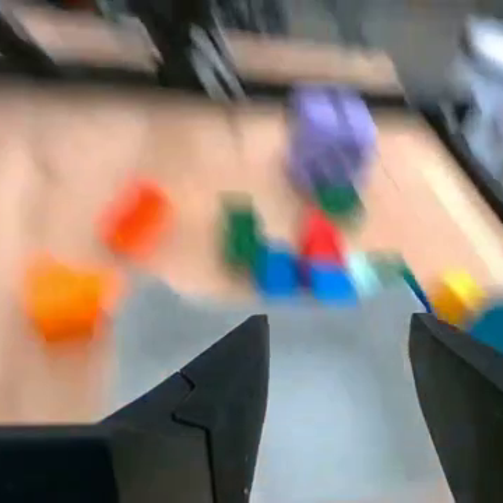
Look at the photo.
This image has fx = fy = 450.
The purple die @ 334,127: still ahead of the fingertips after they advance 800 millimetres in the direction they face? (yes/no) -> no
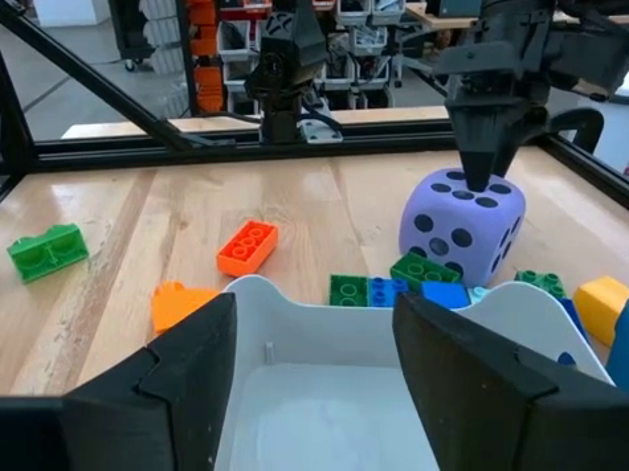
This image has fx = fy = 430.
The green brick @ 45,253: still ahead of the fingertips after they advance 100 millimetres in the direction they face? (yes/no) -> yes
